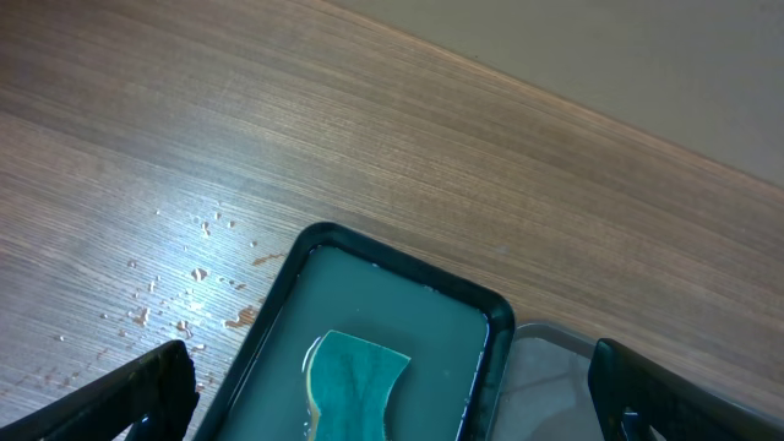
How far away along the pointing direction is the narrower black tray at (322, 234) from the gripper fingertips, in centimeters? 23.2 cm
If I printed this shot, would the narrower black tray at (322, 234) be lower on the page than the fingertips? no
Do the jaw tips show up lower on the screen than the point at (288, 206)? yes
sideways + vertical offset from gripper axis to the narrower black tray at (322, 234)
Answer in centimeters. 5.9 cm to the left; 8.9 cm down
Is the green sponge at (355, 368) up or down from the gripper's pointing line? down
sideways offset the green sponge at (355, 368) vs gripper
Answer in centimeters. 2.6 cm to the left
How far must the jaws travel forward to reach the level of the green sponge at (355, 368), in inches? 5.6 in
